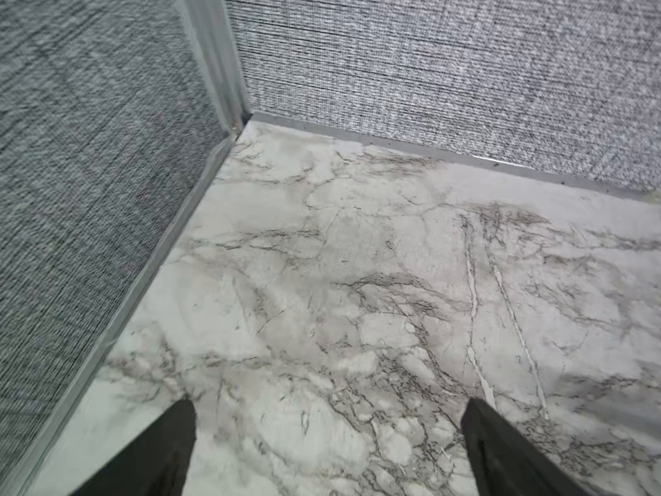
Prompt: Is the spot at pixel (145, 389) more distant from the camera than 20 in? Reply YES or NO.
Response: NO.

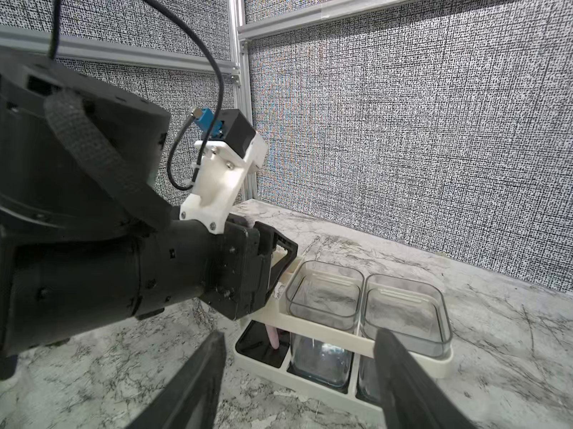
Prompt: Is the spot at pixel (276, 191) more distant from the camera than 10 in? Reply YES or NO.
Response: YES.

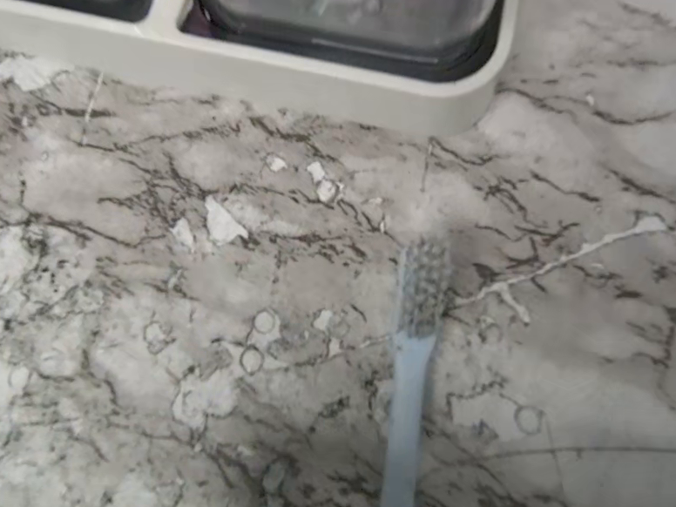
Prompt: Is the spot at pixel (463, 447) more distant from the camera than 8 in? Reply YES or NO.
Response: NO.

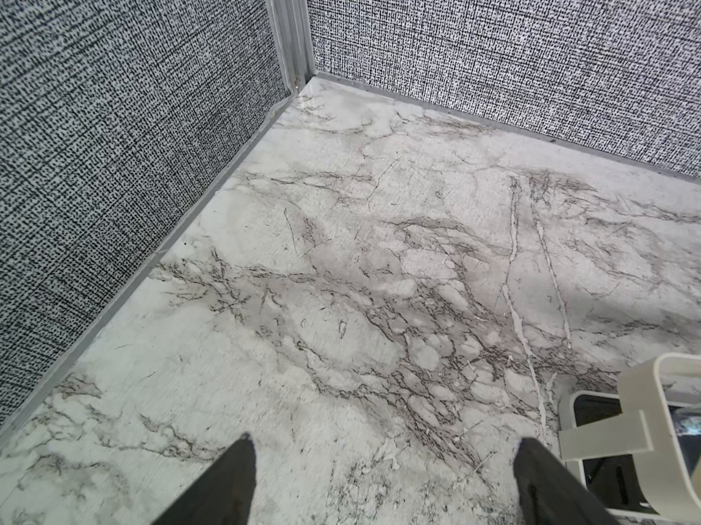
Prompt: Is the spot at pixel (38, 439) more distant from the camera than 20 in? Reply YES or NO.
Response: NO.

